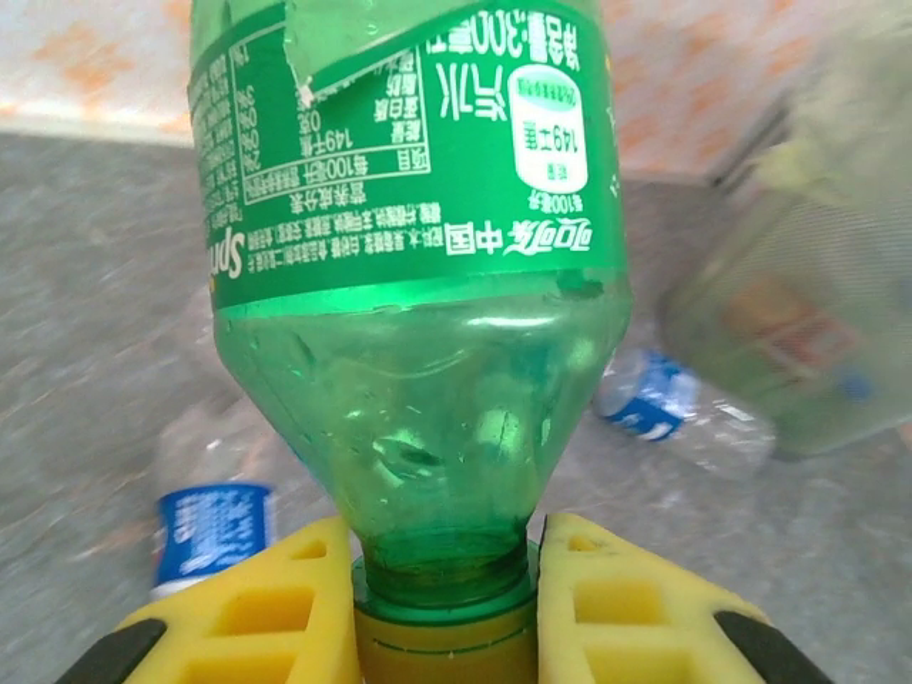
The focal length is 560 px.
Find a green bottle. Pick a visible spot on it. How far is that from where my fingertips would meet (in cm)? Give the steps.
Where the fingertips would meet: pixel (456, 550), depth ~ 9.4 cm
Green bottle: pixel (416, 235), depth ~ 5.6 cm
Ahead = object depth - fingertip depth = 5.6 - 9.4 = -3.8 cm
Right of the fingertips ~ -0.4 cm
Down from the fingertips ~ -4.5 cm
Straight-line distance = sqrt(ahead**2 + right**2 + down**2) = sqrt((-3.8)**2 + (-0.4)**2 + (-4.5)**2) = 5.9 cm
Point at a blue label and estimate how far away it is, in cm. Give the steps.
Location: (660, 406)
Edge pixels: (637, 434), (678, 364)
Size in the image = sqrt((678 - 637)**2 + (434 - 364)**2) = 81 px
Real size ~ 6.1 cm
Distance = focal length * real size / size in the image = 560 * 6.1 / 81 = 42.2 cm
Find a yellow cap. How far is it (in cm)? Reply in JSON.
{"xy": [495, 649], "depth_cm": 6.8}
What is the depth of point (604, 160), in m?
0.067
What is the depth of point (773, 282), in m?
0.426
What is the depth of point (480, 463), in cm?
6.6
